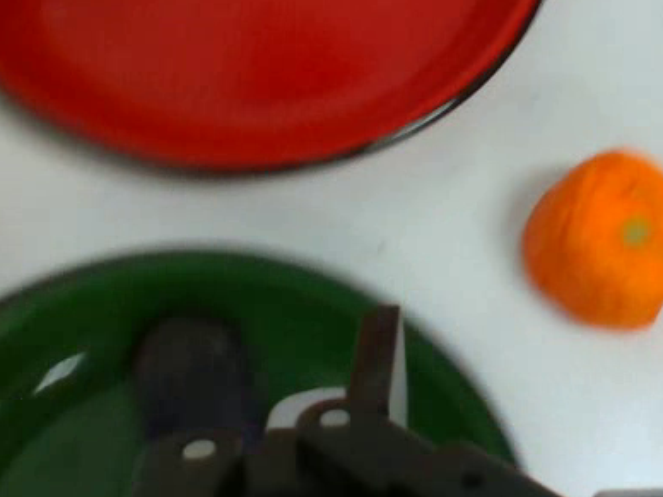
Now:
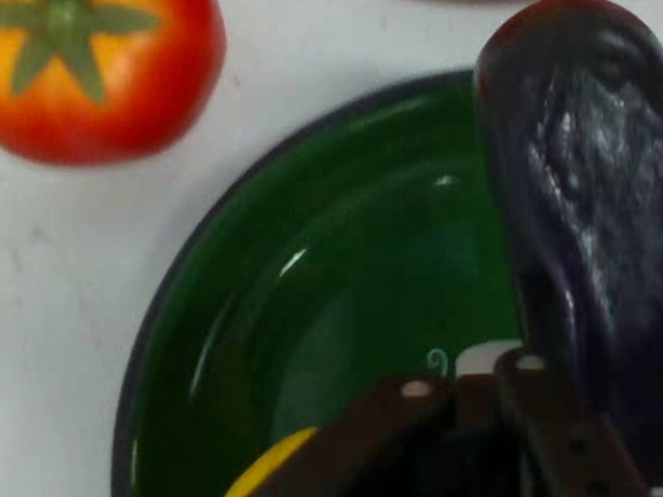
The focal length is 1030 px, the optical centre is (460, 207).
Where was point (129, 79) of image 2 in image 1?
out of view
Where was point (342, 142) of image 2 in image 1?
[42, 308]
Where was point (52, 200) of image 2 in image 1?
out of view
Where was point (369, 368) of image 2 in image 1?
out of view
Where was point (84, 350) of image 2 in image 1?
out of view
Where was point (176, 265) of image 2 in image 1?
out of view
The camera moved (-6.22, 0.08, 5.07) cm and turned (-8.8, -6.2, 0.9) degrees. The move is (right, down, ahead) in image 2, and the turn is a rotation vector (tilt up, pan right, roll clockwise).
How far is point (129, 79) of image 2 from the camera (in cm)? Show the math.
Match in image 1: out of view, so can't triangulate
Depth ≈ 26.2 cm
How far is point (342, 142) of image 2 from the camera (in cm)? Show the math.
Match in image 1: (42, 308)
Lens distortion: small
Corrected for the turn = (42, 308) rotated by (8.8, 6.2, -0.9) degrees = (169, 154)
Shift in x = 169 - 342 = -173 px
Pixels from centre = 169 - 460 = -291 px
Depth = (focal length · move right - pixels from centre · move ahead) / shift = (1030 · (-6.22) - (-291) · 5.07) / (-173) = (-6406.6 - (-1475.37)) / (-173) = -4931.23 / (-173) = 28.5 cm
